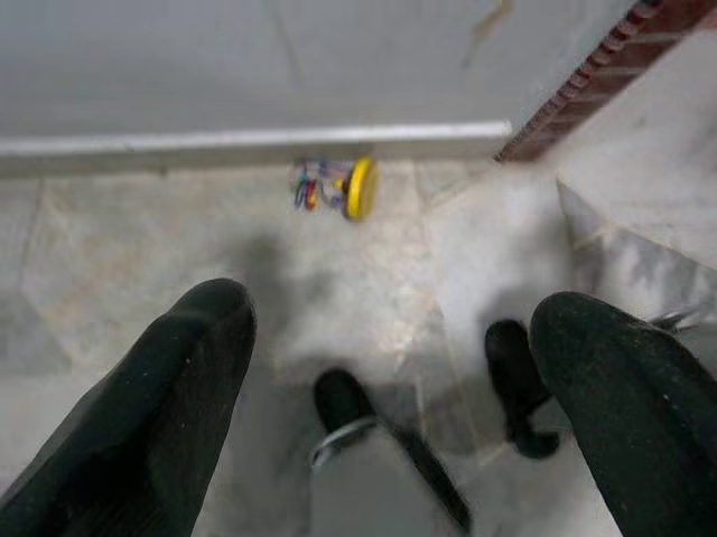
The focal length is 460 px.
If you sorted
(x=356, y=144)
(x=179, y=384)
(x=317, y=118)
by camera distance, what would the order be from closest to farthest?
1. (x=179, y=384)
2. (x=317, y=118)
3. (x=356, y=144)

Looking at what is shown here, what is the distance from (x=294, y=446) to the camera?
25.19 inches

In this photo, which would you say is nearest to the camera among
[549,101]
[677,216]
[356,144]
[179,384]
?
[179,384]

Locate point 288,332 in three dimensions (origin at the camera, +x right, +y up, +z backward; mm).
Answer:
(-110, -92, -654)

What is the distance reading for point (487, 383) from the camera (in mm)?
657

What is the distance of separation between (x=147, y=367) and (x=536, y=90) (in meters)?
0.542

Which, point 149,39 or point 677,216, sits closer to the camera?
point 149,39

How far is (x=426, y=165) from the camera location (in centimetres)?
68.2

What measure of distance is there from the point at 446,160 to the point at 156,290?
467mm

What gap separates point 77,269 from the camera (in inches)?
25.86

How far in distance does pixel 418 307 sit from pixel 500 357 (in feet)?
0.439

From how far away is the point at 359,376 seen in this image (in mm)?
653

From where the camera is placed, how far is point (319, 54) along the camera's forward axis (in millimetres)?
423

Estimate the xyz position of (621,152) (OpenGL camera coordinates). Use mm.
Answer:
(390, 178, -694)

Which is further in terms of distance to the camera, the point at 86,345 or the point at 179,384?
the point at 86,345

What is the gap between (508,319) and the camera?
26.13 inches

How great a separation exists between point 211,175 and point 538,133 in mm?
457

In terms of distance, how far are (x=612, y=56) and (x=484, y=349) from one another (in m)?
0.403

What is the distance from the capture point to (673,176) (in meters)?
0.695

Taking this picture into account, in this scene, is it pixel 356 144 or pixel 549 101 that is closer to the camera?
pixel 549 101

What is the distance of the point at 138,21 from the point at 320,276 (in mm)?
385

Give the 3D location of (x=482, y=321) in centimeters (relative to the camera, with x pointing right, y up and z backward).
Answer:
(17.0, -7.7, -66.5)

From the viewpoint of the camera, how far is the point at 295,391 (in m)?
0.647
